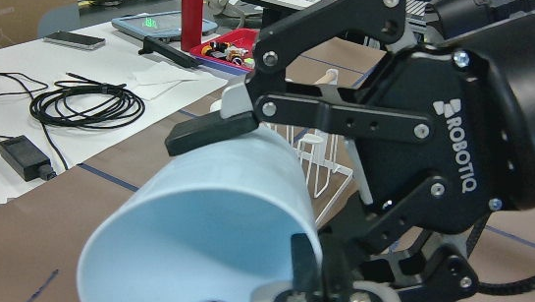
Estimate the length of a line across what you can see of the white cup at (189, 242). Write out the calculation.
Real span: about 8.8 cm
Opposite edges: (77, 283), (309, 200)
Span in the image = sqrt((309 - 77)^2 + (283 - 200)^2) = 246 px
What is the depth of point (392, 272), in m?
0.206
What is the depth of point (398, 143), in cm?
17.7
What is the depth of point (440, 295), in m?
0.195
